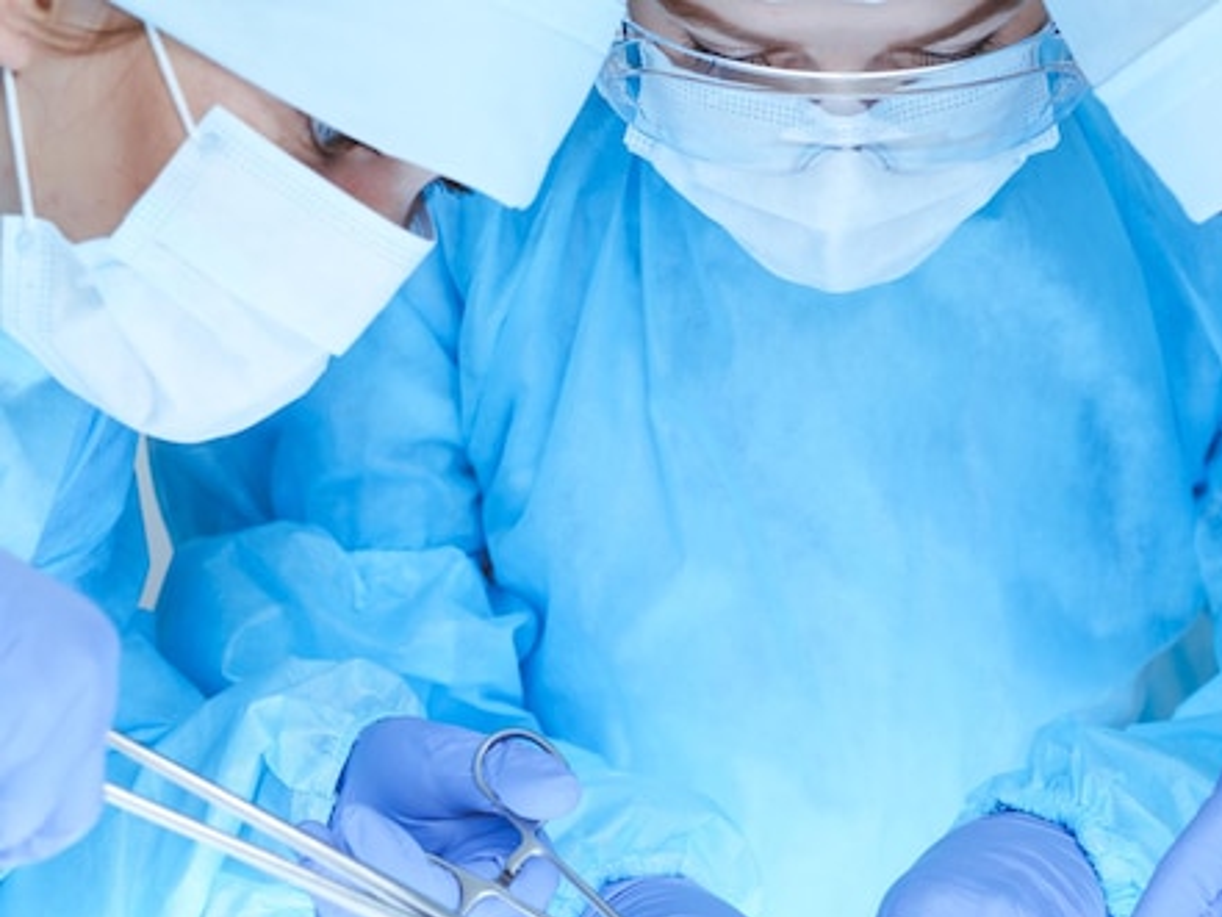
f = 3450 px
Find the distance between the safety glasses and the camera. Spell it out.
one hundred twenty centimetres
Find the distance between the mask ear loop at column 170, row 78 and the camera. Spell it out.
one hundred fourteen centimetres
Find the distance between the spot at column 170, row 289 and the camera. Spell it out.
one hundred fifteen centimetres
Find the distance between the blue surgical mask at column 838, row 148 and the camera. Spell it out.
one hundred twenty-one centimetres
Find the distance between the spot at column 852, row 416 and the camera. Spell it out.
one hundred thirty-five centimetres
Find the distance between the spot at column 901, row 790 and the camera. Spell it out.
one hundred thirty-eight centimetres
